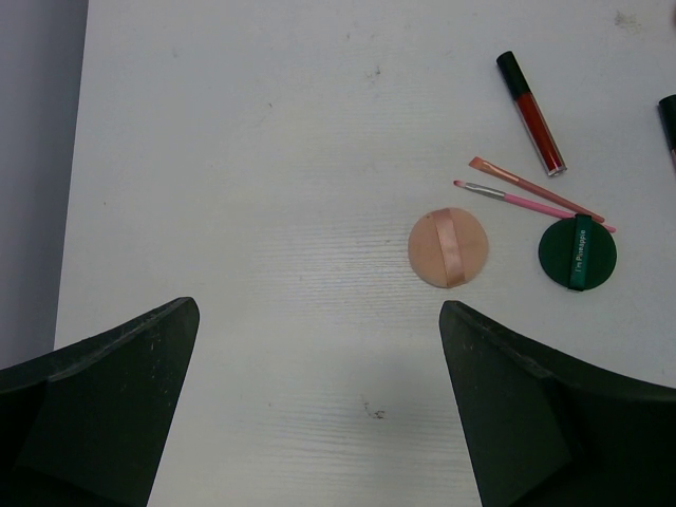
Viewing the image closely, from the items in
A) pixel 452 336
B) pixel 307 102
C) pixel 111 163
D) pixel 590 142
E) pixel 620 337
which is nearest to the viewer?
pixel 452 336

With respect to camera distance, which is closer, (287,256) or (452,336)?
(452,336)

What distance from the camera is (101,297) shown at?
1.165 ft

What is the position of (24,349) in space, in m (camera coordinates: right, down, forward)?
(-0.284, 0.081, 0.374)

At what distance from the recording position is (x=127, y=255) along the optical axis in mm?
357

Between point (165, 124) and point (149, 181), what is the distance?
54mm

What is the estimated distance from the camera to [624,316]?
284 millimetres

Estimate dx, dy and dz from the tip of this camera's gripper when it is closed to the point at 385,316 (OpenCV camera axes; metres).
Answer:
(0.044, 0.025, 0.162)

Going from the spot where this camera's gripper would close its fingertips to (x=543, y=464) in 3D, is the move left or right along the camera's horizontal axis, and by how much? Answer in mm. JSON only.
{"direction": "right", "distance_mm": 45}

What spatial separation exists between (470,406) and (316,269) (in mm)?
217

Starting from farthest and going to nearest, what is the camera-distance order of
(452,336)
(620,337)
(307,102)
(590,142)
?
(307,102), (590,142), (620,337), (452,336)

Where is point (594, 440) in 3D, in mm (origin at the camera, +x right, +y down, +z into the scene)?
(40, 27, 62)

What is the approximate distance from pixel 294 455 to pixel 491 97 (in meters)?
0.316

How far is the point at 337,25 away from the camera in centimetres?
35.5

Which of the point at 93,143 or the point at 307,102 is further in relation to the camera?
the point at 93,143

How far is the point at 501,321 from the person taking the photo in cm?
29.7

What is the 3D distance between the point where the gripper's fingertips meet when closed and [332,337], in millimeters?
172

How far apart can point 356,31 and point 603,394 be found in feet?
1.186

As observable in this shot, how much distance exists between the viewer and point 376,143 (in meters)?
0.333

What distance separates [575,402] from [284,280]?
274 millimetres

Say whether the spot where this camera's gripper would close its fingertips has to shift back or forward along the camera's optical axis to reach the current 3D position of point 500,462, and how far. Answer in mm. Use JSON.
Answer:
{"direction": "back", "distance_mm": 52}

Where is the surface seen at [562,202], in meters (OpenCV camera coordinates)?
(0.167, -0.043, 0.300)

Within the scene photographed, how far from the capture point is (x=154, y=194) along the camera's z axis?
0.361 metres

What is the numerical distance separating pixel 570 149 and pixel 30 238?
47.5 cm

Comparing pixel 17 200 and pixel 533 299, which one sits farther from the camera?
pixel 17 200

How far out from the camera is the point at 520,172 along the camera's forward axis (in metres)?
0.311

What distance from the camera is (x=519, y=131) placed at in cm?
31.5
